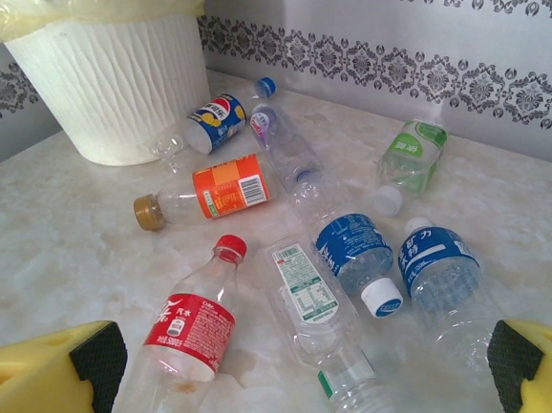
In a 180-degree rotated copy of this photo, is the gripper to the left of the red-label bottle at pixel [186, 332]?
yes

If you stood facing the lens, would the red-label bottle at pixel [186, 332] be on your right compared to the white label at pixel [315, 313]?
yes

